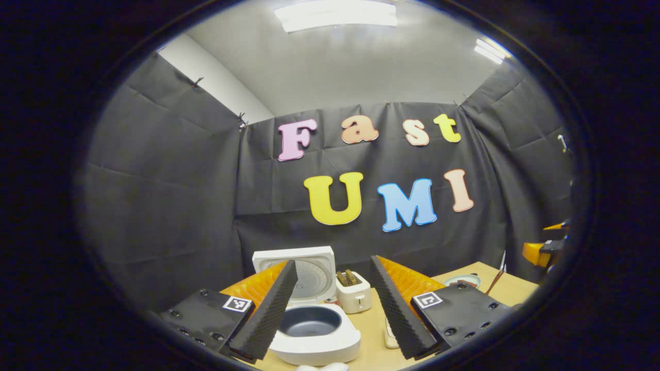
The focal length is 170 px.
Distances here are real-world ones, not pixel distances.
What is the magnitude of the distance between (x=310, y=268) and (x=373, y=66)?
112.11 inches

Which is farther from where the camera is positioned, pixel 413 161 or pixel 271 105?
pixel 271 105

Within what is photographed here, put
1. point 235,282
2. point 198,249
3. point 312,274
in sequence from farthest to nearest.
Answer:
point 235,282
point 198,249
point 312,274

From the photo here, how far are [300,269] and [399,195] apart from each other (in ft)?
2.505

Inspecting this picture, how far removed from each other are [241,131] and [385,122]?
4.116ft

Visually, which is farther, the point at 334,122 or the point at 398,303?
the point at 334,122

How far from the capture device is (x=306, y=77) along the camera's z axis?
83.72 inches

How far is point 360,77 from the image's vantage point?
2.060 m

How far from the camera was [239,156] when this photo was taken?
1.209m

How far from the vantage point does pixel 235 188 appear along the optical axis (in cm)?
110.7

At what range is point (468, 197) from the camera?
83.9 centimetres

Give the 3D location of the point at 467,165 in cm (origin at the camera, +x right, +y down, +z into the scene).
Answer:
(102.3, -18.1, 89.4)

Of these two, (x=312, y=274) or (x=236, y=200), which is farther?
(x=236, y=200)

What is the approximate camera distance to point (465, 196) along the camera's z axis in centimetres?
84.6

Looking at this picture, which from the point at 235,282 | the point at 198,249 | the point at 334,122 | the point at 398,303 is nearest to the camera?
the point at 398,303

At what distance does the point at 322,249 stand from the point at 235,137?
129.5 centimetres

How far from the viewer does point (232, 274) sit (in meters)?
0.788

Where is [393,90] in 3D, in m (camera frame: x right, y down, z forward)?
(1.106, -1.911, 2.242)

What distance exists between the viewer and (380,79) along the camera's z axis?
6.702 feet

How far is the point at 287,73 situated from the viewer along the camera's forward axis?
2.007 metres

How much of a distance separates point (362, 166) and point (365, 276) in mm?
806

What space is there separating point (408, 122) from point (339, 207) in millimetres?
912

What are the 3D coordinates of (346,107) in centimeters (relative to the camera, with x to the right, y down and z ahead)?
(14.1, -75.9, 123.8)
